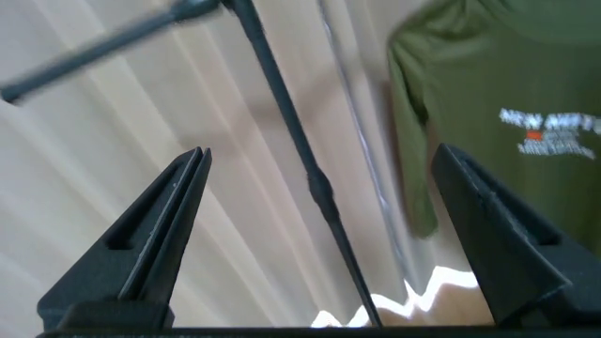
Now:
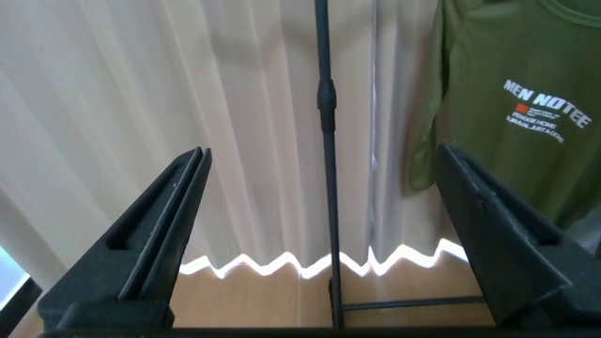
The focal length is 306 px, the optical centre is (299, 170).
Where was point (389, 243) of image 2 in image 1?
[423, 272]
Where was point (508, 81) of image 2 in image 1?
[504, 110]
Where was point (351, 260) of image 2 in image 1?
[390, 301]
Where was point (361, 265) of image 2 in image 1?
[402, 303]
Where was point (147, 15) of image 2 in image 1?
[109, 137]
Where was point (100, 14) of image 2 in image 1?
[62, 150]
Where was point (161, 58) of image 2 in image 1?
[135, 172]
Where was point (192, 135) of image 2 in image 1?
hidden
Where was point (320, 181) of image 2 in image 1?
[335, 238]
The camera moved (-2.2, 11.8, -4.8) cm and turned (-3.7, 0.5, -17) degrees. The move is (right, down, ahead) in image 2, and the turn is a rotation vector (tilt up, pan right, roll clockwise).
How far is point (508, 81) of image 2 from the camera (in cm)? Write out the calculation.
Same point in image 1: (504, 110)
Lens distortion: small
Corrected for the turn = (504, 110) rotated by (3.7, -0.5, 17) degrees = (513, 153)
Disparity in y = 153 - 81 = 72 px
Pixels from centre = 153 - 170 = -17 px
Depth = (focal length * move down - pixels from centre * move ahead) / disparity = (306 * 11.8 - (-17) * (-4.8)) / 72 = (3610.8 - 81.6) / 72 = 3529.2 / 72 = 49.0 cm
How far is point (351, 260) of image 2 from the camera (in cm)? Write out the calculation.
Same point in image 1: (390, 301)
Lens distortion: small
Corrected for the turn = (390, 301) rotated by (3.7, -0.5, 17) degrees = (347, 298)
Disparity in y = 298 - 260 = 38 px
Pixels from centre = 298 - 170 = 128 px
Depth = (focal length * move down - pixels from centre * move ahead) / disparity = (306 * 11.8 - 128 * (-4.8)) / 38 = (3610.8 - (-614.4)) / 38 = 4225.2 / 38 = 111.2 cm
